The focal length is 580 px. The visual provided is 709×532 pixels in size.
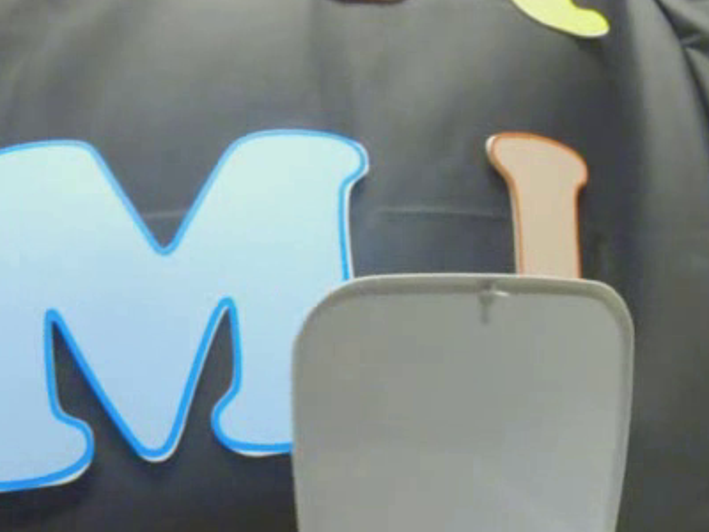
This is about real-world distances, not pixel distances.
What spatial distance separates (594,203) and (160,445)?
0.692 meters

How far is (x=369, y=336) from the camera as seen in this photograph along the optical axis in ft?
0.850

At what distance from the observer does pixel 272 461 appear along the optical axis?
473mm

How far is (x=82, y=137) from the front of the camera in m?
0.495

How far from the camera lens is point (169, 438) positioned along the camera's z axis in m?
0.446

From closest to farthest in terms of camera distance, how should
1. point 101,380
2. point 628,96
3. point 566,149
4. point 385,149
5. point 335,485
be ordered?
point 335,485 → point 101,380 → point 385,149 → point 566,149 → point 628,96

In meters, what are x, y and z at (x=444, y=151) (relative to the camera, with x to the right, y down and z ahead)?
(0.103, -0.162, 0.678)

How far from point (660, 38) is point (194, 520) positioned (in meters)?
1.200

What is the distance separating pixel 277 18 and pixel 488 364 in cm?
56.1

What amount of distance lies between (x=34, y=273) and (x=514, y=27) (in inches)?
30.76

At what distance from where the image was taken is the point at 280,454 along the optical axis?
47.7 centimetres

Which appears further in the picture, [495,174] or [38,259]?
[495,174]

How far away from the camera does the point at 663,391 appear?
712 mm

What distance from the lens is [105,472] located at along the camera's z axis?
0.426m

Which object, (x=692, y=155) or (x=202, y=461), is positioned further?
(x=692, y=155)

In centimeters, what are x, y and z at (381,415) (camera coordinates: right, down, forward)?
(1.2, 7.8, 25.3)

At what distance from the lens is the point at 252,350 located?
0.496 m

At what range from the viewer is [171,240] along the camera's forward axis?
0.496 m

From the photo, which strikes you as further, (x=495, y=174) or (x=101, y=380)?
(x=495, y=174)

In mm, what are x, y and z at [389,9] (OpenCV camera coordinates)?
(33, -409, 713)

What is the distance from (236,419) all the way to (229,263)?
0.157 m

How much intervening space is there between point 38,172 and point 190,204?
0.152 m

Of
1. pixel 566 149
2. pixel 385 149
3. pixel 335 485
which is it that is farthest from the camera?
pixel 566 149
